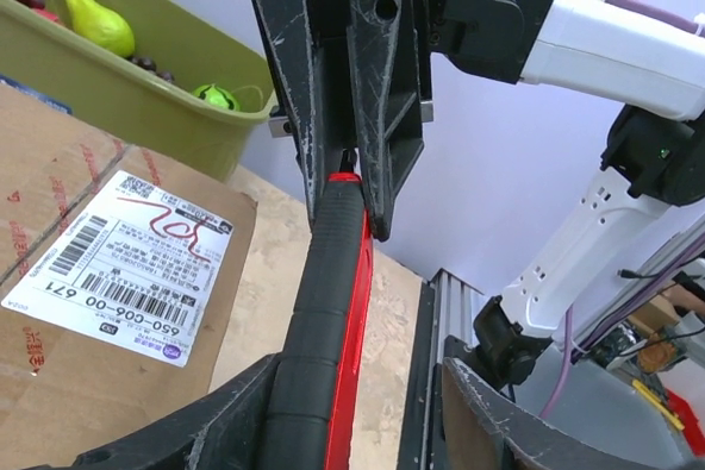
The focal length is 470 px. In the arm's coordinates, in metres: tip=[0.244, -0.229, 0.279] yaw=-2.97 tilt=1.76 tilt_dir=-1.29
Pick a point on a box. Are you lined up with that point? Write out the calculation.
Box: pixel (78, 392)
Spot straight below the gripper: (363, 366)
Error right in the picture ≈ -0.083 m
Error up in the picture ≈ 0.016 m (measured in the arm's xy plane; from this camera angle, the point appears below the landing spot)
Picture right, in the arm's axes = (cos(yaw), sin(yaw)) = (cos(-2.97), sin(-2.97)) = (-0.985, -0.171)
Picture up, in the arm's axes = (-sin(yaw), cos(yaw)) = (0.171, -0.985)
Move = error right · picture right + error up · picture up = -0.083 · (-0.985, -0.171) + 0.016 · (0.171, -0.985) = (0.084, -0.002) m
Goal = tip + move = (0.244, -0.229) + (0.084, -0.002) = (0.328, -0.231) m
Distance to move = √(0.084² + (-0.002)²) = 0.084 m
Lined up (within 0.02 m)? 0.084 ≥ 0.02, so no
